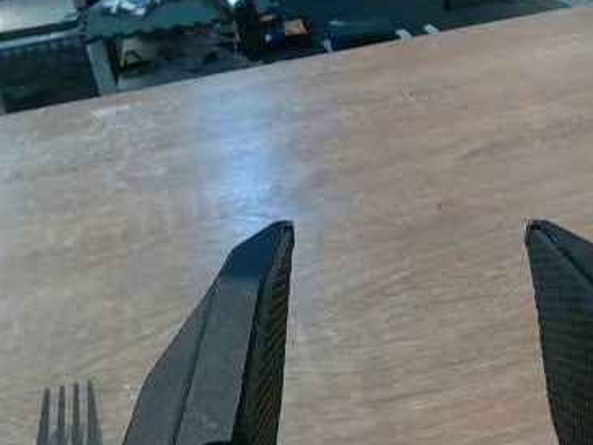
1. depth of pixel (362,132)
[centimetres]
42.1 cm
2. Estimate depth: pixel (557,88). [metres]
0.438 m
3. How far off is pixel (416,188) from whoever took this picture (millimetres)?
353 mm
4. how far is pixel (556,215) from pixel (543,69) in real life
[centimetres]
20.3 cm
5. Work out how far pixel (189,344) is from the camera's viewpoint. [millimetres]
81 mm
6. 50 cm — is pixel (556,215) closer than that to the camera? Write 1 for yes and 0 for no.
1
